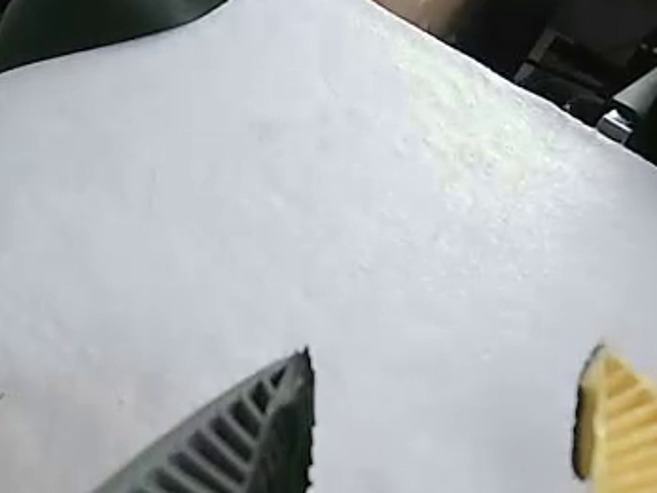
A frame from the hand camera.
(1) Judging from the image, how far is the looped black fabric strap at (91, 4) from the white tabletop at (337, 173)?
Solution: Approx. 0.106 m
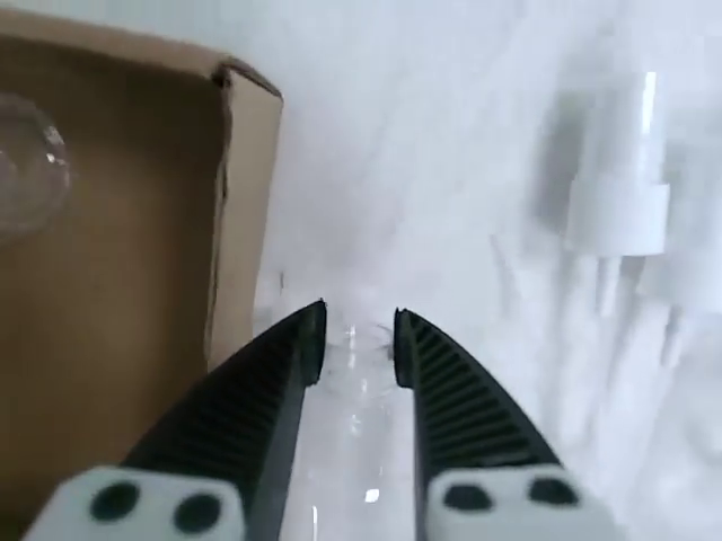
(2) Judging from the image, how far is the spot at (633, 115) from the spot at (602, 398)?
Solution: Approx. 0.080 m
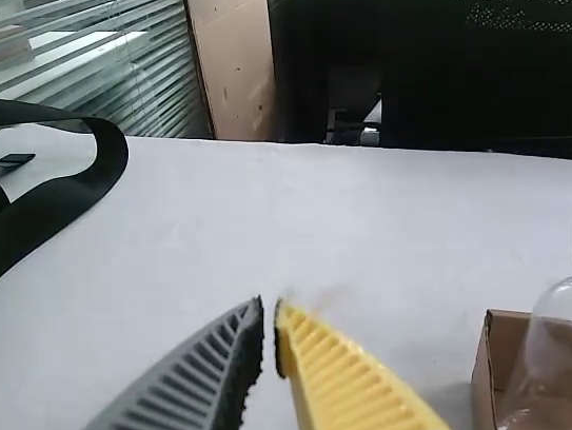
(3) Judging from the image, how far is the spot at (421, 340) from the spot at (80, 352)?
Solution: Approx. 0.166 m
